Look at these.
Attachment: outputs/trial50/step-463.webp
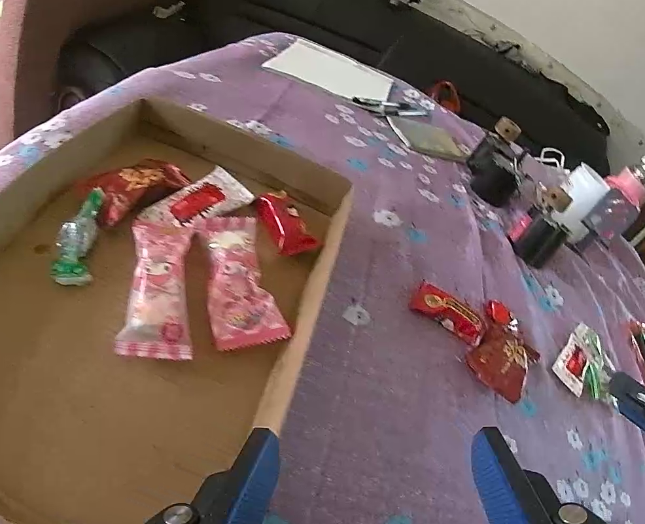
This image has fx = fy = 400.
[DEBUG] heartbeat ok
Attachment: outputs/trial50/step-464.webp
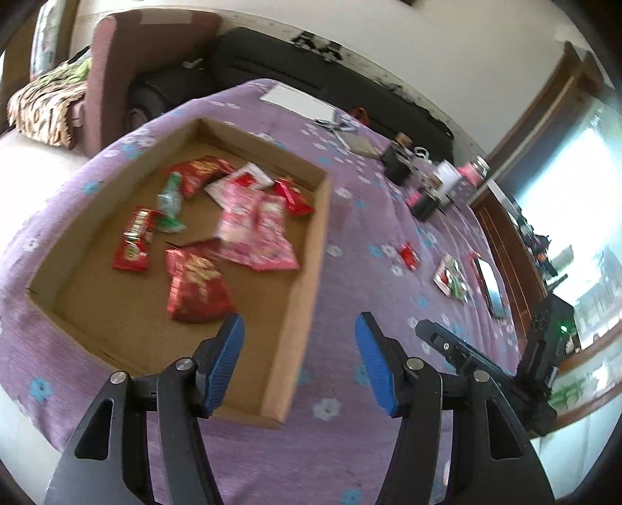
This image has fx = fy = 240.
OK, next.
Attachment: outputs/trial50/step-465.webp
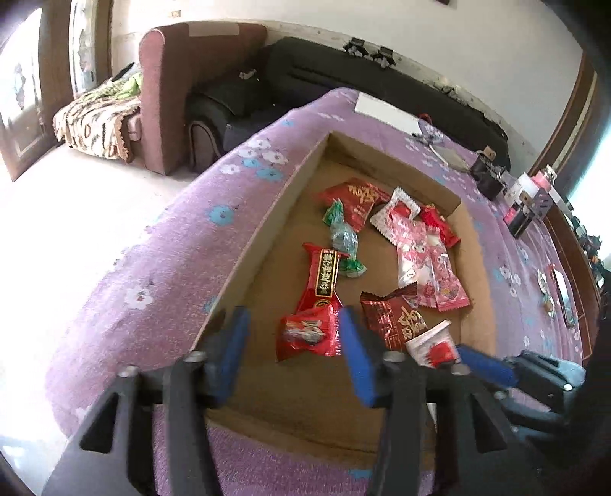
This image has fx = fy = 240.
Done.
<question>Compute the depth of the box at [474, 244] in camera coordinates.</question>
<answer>8.3 in</answer>
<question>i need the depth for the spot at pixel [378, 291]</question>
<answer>7.1 in</answer>
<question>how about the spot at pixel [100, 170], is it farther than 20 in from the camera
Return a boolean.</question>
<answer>true</answer>
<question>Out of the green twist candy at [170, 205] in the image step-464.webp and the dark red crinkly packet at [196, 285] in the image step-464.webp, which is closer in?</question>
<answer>the dark red crinkly packet</answer>
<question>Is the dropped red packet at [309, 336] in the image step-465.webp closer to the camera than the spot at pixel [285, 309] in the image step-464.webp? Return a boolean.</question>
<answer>true</answer>
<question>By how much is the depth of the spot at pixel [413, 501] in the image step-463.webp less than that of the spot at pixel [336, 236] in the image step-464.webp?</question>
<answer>4.5 in</answer>
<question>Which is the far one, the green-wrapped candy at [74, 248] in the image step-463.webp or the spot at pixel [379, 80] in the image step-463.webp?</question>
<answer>the spot at pixel [379, 80] in the image step-463.webp</answer>
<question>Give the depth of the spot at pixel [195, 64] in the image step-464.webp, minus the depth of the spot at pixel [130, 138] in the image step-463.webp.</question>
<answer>29.1 in</answer>
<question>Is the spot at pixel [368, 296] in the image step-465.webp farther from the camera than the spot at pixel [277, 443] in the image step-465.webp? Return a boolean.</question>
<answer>true</answer>
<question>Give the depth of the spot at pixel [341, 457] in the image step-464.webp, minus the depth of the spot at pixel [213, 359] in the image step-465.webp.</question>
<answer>2.8 in</answer>
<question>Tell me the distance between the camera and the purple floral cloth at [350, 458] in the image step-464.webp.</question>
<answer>5.9 in</answer>
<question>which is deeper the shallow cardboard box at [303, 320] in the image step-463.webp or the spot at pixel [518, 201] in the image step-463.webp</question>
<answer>the spot at pixel [518, 201] in the image step-463.webp</answer>
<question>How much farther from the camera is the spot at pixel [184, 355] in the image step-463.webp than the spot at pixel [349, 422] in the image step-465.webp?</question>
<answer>3.1 in</answer>
